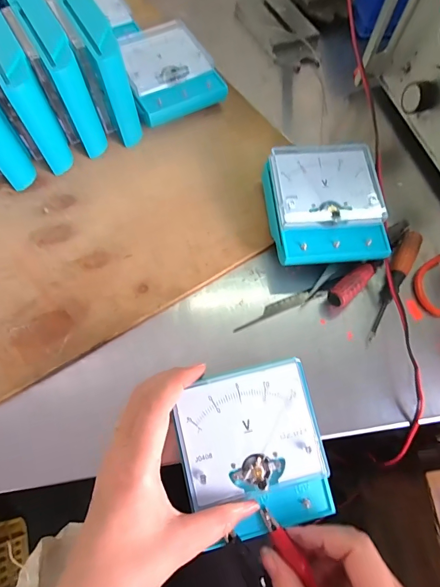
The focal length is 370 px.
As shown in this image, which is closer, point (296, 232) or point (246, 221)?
point (296, 232)

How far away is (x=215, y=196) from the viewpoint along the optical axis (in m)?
0.380

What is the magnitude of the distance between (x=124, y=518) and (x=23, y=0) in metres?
0.453

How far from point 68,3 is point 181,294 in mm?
298

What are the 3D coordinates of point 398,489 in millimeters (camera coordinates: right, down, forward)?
(216, 238, 441)

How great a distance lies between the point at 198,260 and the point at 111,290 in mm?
86

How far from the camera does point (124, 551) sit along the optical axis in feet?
0.660

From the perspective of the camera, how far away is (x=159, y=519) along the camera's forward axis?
0.697 feet

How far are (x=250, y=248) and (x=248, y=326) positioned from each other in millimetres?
79

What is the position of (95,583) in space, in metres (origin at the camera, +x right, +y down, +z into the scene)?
(-0.068, 0.159, 0.192)

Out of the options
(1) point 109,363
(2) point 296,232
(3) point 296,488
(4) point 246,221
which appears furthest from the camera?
(4) point 246,221

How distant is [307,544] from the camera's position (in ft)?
0.770

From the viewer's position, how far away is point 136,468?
21.1 centimetres

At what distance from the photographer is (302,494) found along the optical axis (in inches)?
10.13

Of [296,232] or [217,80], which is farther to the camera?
[217,80]

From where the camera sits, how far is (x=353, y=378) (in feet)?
1.047

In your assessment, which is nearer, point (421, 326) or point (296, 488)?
point (296, 488)

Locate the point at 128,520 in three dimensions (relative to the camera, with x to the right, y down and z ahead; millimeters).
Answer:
(-53, 130, 203)

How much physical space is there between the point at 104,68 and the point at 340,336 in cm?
32.3

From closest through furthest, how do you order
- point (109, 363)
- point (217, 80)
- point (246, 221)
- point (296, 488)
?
1. point (296, 488)
2. point (109, 363)
3. point (246, 221)
4. point (217, 80)

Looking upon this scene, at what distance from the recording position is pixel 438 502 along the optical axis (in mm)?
384

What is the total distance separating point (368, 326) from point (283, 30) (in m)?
0.427

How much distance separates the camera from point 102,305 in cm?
32.4
